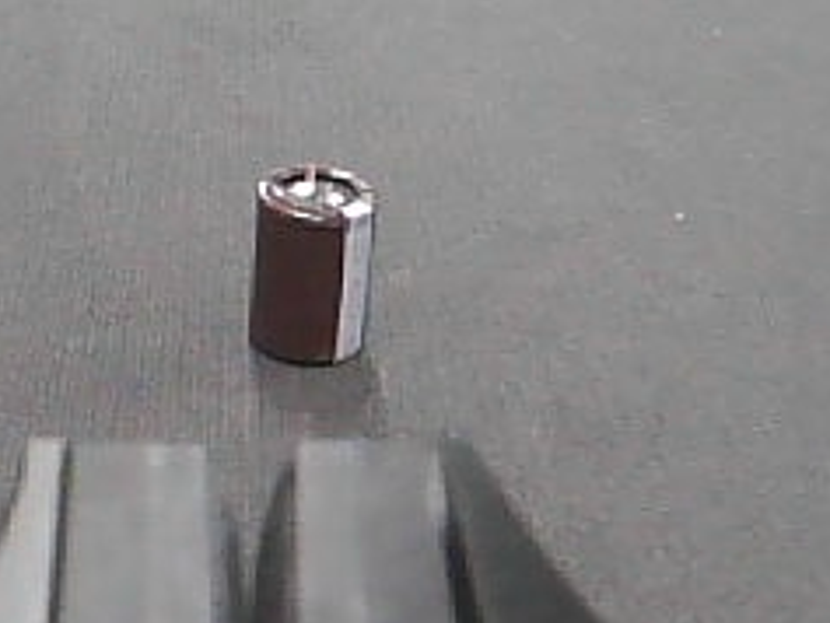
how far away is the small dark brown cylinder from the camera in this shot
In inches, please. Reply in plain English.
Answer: That's 16.2 inches.
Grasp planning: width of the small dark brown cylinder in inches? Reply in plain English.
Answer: Best guess: 1.1 inches.
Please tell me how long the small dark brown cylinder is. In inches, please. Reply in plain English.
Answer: 1.9 inches, roughly.
